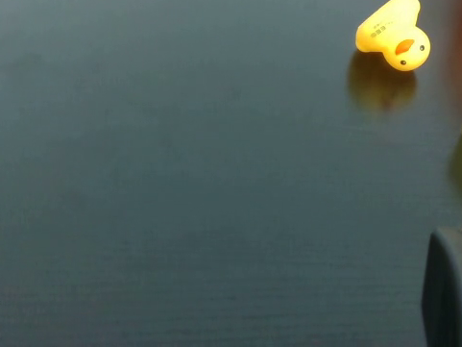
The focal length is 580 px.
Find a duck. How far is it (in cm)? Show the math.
Pixel: (394, 34)
Edges: (370, 15), (429, 45)
Span in pixels = sqrt((429 - 370)**2 + (45 - 15)**2) = 66 px
Real span ~ 4.3 cm
Depth = focal length * real span / span in pixels = 580 * 4.3 / 66 = 37.8 cm
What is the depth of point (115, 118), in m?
0.336
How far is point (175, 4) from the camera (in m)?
0.443
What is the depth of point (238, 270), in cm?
26.4
